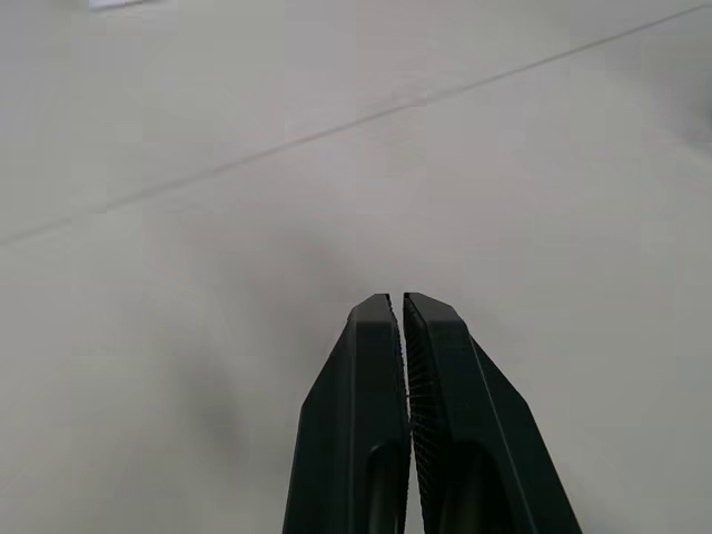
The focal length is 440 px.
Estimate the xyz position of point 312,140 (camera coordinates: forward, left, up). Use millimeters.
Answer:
(223, 22, 66)

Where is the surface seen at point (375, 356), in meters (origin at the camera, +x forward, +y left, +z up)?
(0.070, -0.003, -0.014)

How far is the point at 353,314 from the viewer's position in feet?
0.280

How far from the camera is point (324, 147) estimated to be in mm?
219

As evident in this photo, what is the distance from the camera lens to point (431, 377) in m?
0.067

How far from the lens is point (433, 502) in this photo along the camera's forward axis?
6.6 cm

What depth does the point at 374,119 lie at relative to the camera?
0.767ft

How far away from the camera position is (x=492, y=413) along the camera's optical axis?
0.205ft

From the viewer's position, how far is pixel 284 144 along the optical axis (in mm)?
221

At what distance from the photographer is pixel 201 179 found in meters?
0.206

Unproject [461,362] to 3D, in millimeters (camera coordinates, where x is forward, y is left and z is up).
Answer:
(68, -16, -15)

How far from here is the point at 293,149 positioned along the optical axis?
0.218m
